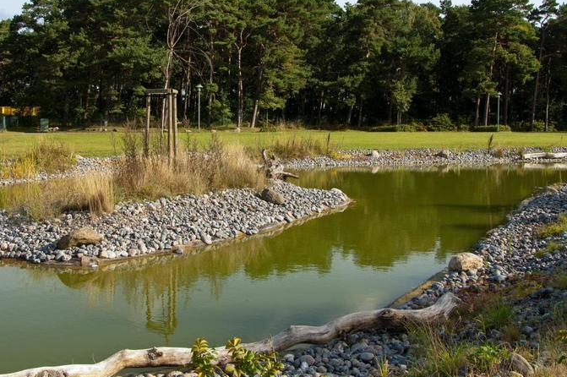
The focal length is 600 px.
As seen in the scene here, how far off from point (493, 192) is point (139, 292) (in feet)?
38.8

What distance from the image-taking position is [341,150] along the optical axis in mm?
25242

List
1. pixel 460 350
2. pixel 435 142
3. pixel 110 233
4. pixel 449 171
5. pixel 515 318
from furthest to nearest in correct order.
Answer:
pixel 435 142 → pixel 449 171 → pixel 110 233 → pixel 515 318 → pixel 460 350

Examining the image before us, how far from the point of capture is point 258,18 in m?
36.1

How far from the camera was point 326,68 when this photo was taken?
44.4 m

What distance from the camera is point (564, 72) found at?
4167 centimetres

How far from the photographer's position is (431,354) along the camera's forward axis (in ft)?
14.8

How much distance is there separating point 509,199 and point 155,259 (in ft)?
31.9

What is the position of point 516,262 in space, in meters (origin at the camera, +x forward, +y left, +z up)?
(8.16, -3.05, -0.96)

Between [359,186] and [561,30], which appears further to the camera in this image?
[561,30]

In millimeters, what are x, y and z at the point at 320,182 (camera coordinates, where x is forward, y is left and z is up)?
(17813, -1082, 196)

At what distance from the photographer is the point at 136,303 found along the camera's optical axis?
7.08 metres

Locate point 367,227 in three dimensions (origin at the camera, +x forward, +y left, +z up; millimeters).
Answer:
(11754, -1598, -744)

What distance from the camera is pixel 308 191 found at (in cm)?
1421

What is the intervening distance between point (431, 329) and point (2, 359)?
378 cm

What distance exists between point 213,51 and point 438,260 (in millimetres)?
30200

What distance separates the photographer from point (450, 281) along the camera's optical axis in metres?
7.39

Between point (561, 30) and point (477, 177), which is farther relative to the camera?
point (561, 30)

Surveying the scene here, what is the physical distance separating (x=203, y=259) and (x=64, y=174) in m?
8.46

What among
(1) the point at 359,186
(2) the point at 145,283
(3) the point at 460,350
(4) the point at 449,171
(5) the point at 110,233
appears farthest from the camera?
(4) the point at 449,171

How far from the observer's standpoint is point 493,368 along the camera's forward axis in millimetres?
4129

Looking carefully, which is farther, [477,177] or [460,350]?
[477,177]

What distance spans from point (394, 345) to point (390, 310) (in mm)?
395
